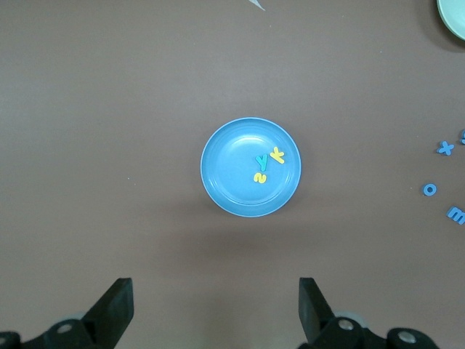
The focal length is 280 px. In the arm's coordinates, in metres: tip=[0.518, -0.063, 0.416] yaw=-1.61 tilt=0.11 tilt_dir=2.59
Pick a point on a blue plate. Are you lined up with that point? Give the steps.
Blue plate: at (245, 178)
Spot straight below the gripper: (241, 169)
Gap right in the image ≈ 0.010 m
Gap up in the image ≈ -0.018 m
Image right, in the arm's axes = (cos(yaw), sin(yaw)) = (cos(-1.61), sin(-1.61)) = (-0.039, -0.999)
Image up, in the arm's axes = (-sin(yaw), cos(yaw)) = (0.999, -0.039)
Move = gap right × image right + gap up × image up = 0.010 × (-0.039, -0.999) + (-0.018) × (0.999, -0.039) = (-0.018, -0.009) m
Target = tip + move = (0.518, -0.063) + (-0.018, -0.009) = (0.500, -0.072) m
Distance to move = √((-0.018)² + (-0.009)²) = 0.02012 m
Lined up (within 0.02 m)? 0.02012 ≥ 0.02, so no
